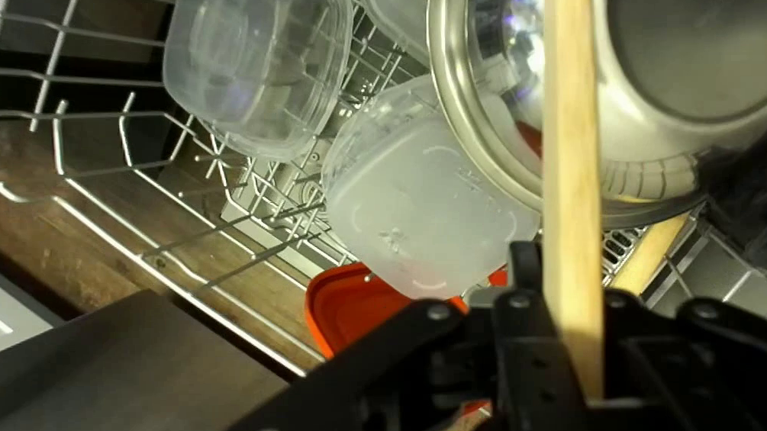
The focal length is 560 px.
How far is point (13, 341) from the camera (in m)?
1.048
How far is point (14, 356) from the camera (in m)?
0.881
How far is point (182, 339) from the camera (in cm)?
111.2
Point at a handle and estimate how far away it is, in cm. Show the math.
Pixel: (572, 130)
Edges: (542, 178), (599, 177)
Span in the image = sqrt((599 - 542)^2 + (178 - 177)^2) = 57 px
True span ≈ 1.3 cm
Distance from the camera = focal length * true span / span in the image = 560 * 1.3 / 57 = 12.8 cm
